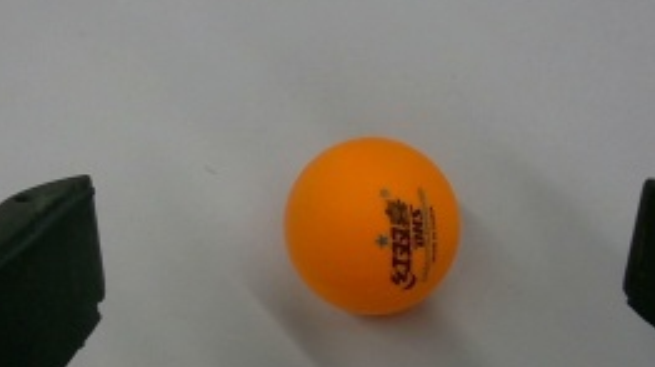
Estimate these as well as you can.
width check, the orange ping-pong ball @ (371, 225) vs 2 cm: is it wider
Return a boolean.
True

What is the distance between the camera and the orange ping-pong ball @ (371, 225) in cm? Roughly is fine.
11 cm

